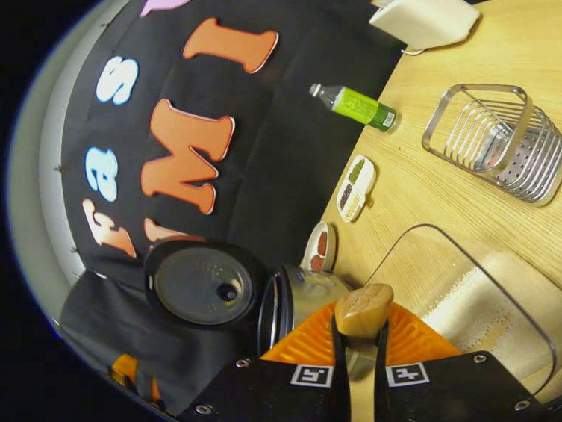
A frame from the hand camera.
(1) i need the depth for the bread roll located at <362, 307>
(in inches) A rough figure will do. Leave out the unit.
Solution: 4
(2) I'd like the distance from the camera to point <252, 174>. (in inches) A rough figure will do. Leave out the unit.
Solution: 31
(3) For this image, determine the depth of the green bottle located at <360, 104>. (in inches) A rough figure will do. Leave out the unit.
Solution: 17
(4) Can you see whether point <258, 166> or point <362, 267> is farther from the camera?
Solution: point <258, 166>
(5) What's the range from the camera to point <466, 246>? (in inches) A rough figure will do. Leave out the unit.
Solution: 8
(6) If you measured straight from the green bottle located at <360, 104> to the bread roll located at <362, 307> with a ruler, what would you get? (in inches) A rough figure will do. Leave out the unit.
Solution: 18
(7) So how far away from us is point <192, 114> in this picture? (in inches) A rough figure will do. Leave out the unit.
Solution: 27
